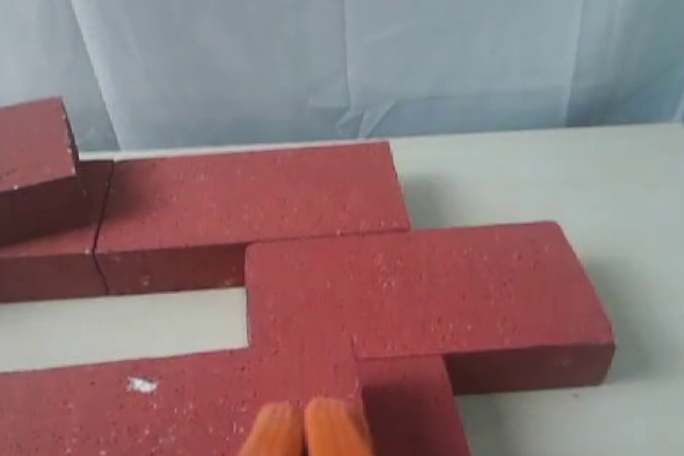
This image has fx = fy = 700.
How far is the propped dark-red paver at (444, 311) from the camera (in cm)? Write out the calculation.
Real size ~ 23.2 cm
Edges: (250, 324), (598, 301)
Apparent size = sqrt((598 - 250)**2 + (324 - 301)**2) = 349 px
Depth = focal length * real size / apparent size = 700 * 23.2 / 349 = 46.5 cm
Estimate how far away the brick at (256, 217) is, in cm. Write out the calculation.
Real size ~ 23.4 cm
Edges: (101, 228), (405, 207)
Apparent size = sqrt((405 - 101)**2 + (228 - 207)**2) = 305 px
Depth = focal length * real size / apparent size = 700 * 23.4 / 305 = 53.7 cm
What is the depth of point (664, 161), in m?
0.659
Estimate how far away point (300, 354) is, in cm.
38.8
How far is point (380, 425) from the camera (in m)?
0.411
